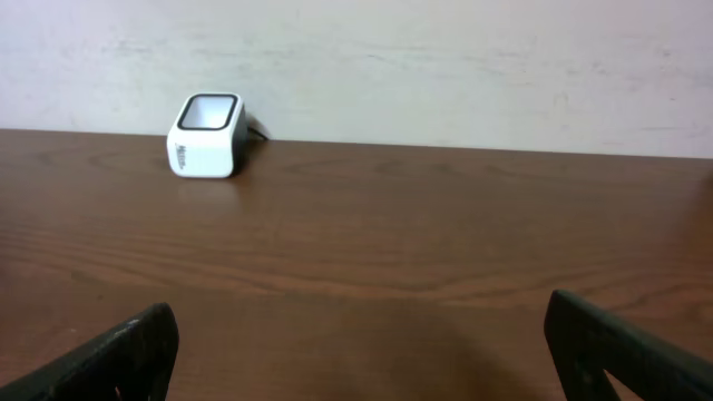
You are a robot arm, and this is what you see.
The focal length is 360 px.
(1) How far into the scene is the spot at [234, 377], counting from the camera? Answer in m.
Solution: 0.250 m.
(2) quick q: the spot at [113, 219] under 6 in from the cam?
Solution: No.
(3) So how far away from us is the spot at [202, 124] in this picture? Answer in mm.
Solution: 487 mm.
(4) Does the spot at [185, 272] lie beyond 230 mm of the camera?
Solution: Yes.
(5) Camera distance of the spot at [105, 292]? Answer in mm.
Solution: 315 mm.
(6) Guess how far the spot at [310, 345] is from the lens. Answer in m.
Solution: 0.273 m.
